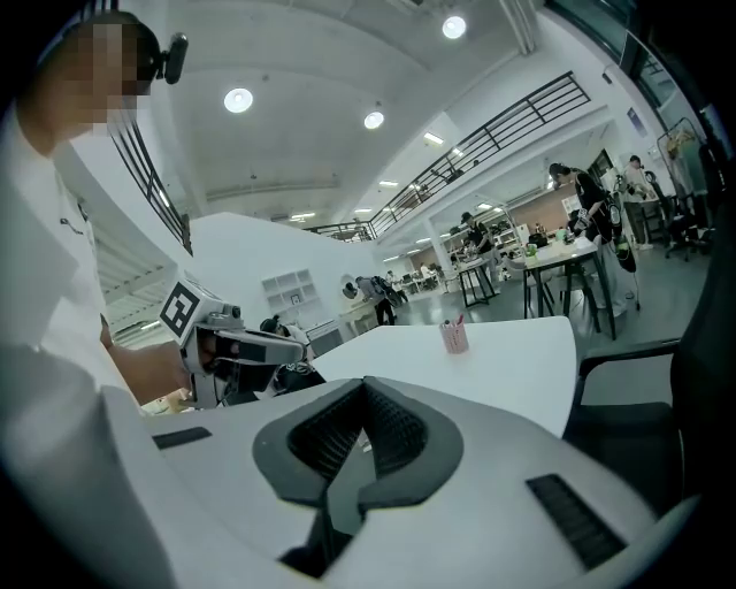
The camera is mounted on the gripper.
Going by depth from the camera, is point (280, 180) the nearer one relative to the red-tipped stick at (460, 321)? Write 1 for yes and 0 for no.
0

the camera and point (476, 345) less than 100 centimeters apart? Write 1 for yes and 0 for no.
1

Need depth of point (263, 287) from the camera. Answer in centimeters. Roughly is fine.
292

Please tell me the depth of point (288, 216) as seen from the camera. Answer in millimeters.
7372

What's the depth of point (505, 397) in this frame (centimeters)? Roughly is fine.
28

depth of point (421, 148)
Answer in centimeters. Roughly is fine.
532

